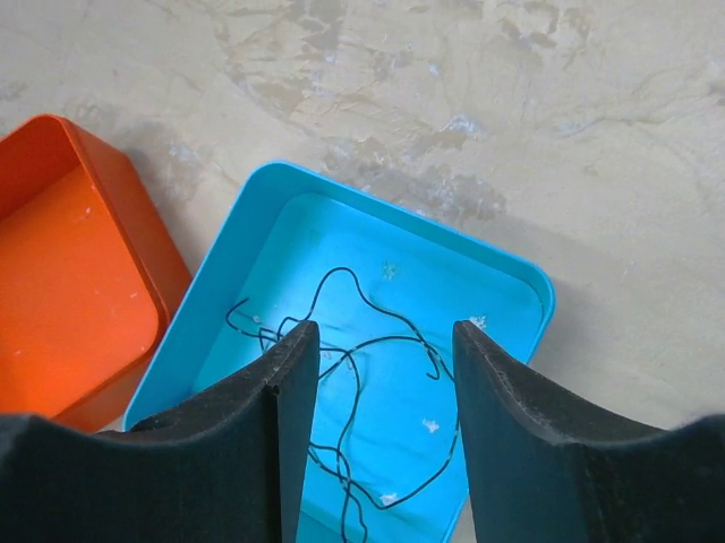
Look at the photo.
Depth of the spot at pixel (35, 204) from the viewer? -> Maybe 38.8 cm.
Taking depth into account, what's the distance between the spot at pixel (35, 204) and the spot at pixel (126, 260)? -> Around 9.6 cm, point to point.
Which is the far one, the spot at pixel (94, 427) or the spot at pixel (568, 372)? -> Probably the spot at pixel (94, 427).
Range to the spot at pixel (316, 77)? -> About 35.6 cm from the camera.
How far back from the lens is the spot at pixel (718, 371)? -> I'd say 26.1 cm.
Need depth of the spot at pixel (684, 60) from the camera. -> Estimated at 29.8 cm.
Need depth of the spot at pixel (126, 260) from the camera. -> Close to 36.1 cm.
